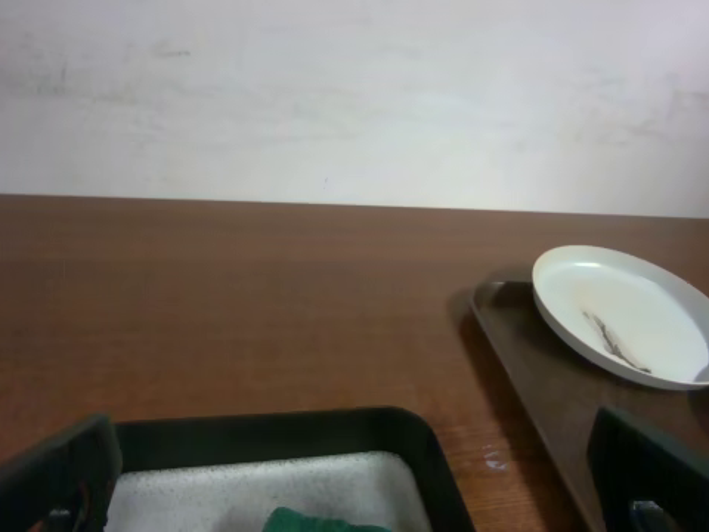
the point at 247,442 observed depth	27.1 cm
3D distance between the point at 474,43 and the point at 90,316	51.8 cm
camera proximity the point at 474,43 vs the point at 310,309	The point at 310,309
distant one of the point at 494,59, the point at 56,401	The point at 494,59
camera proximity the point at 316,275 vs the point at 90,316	The point at 90,316
